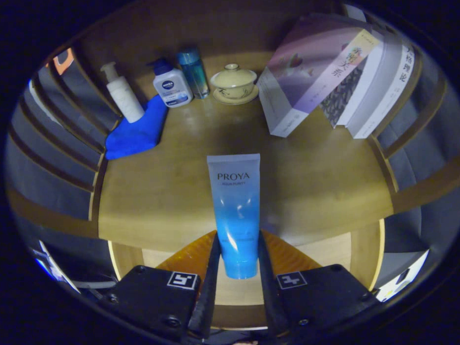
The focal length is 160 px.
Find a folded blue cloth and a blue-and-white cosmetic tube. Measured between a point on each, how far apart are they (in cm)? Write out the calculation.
Folded blue cloth: pixel (138, 131), depth ~ 25.3 cm
Blue-and-white cosmetic tube: pixel (235, 207), depth ~ 11.0 cm
Offset across the image ~ 22.8 cm
Depth offset = 25.3 - 11.0 = 14.3 cm
Distance = sqrt(offset across the image**2 + depth offset**2) = sqrt(22.8**2 + 14.3**2) = 26.9 cm
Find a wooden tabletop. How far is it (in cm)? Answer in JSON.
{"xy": [325, 187], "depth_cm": 20.1}
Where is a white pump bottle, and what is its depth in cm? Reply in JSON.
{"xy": [122, 94], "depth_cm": 21.5}
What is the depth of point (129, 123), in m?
0.277
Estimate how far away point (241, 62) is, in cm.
24.6
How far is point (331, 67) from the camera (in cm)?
10.8
